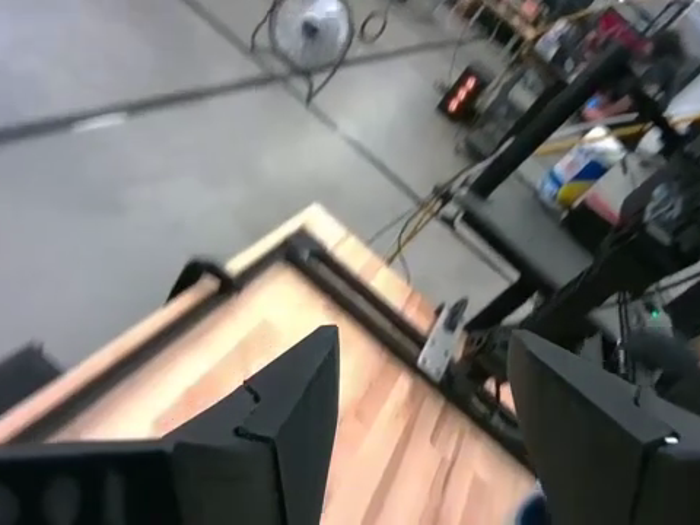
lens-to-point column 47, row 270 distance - 1.47 m
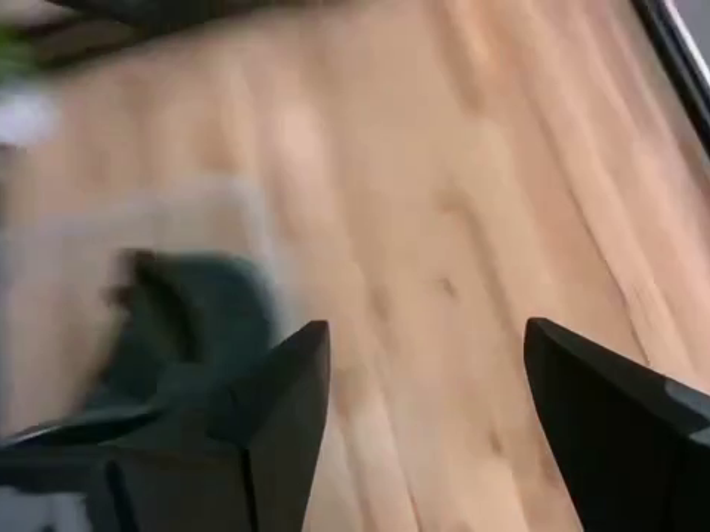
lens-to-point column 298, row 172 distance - 0.50 m
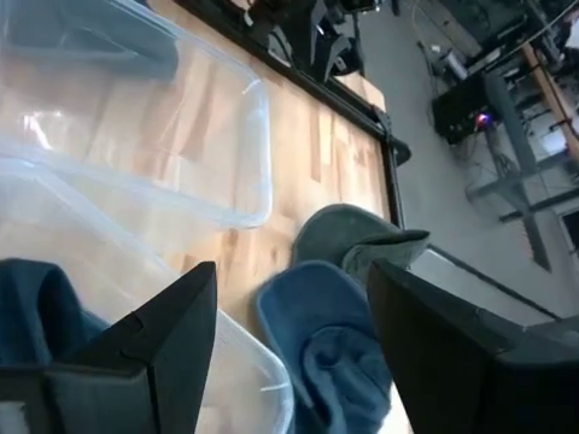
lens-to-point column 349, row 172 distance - 0.75 m
